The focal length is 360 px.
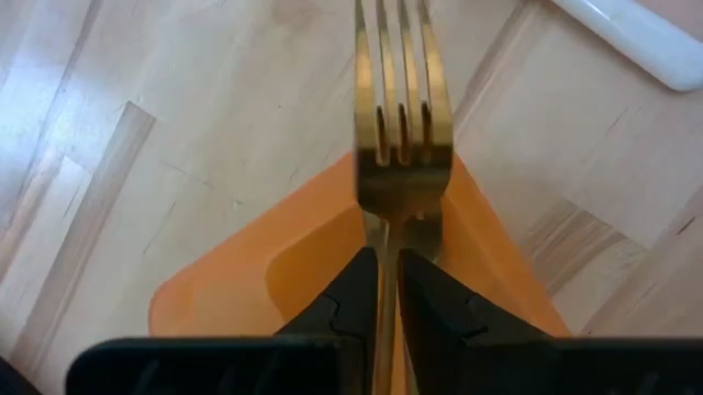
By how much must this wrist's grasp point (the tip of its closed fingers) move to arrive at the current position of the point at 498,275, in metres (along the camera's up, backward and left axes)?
(-0.015, -0.051, -0.055)

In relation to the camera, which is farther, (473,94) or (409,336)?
(473,94)

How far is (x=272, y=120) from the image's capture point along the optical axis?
0.604 ft

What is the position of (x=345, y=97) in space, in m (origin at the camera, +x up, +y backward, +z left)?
(0.051, -0.175, 0.005)

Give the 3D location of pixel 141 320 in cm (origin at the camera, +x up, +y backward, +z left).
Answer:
(-7.2, -21.2, 12.8)

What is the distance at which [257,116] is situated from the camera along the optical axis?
186mm

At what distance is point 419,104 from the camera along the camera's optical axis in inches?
3.72

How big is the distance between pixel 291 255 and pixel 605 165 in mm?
152

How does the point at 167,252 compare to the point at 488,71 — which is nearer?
the point at 488,71

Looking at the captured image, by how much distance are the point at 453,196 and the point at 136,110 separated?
18.2 cm

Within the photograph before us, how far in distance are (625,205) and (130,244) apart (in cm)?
25.7

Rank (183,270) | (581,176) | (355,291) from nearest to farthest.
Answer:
(355,291) < (581,176) < (183,270)

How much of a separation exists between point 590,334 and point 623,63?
0.117 meters

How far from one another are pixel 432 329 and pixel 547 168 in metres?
0.117

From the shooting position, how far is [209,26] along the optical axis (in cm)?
18.9

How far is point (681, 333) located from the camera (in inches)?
5.84

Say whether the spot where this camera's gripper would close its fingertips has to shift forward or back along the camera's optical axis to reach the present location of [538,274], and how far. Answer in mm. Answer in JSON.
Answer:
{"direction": "forward", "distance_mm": 50}

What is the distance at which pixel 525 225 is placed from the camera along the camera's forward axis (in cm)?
16.0

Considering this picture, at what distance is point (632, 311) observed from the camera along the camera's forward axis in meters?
0.152

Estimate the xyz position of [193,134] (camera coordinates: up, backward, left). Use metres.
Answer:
(0.037, -0.195, 0.089)

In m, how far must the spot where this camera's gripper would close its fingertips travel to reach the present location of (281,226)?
0.092

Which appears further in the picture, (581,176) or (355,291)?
(581,176)

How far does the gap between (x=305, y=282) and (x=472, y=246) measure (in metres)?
0.086

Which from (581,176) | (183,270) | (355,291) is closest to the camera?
(355,291)

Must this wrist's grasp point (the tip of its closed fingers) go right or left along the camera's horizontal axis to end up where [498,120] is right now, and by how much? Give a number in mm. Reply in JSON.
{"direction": "right", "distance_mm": 54}

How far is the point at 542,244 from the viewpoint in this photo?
15.9 centimetres

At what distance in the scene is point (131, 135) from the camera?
20.5 cm
